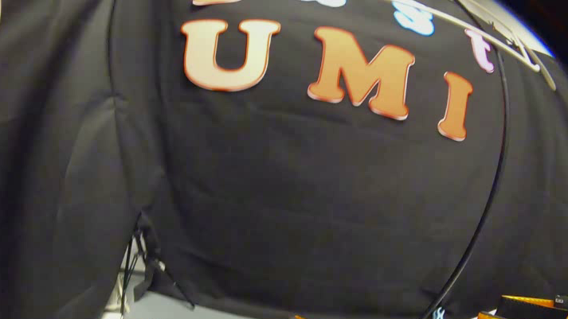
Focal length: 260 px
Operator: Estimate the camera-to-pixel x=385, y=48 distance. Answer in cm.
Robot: 78.0
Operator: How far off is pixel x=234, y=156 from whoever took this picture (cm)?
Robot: 80.0
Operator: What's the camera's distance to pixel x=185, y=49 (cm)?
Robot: 70.9
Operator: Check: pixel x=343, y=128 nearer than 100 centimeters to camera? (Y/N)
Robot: Y.
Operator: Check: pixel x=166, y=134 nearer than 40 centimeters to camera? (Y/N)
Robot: N.
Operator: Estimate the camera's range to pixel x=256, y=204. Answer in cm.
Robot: 82.2
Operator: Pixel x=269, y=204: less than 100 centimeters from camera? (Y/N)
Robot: Y.
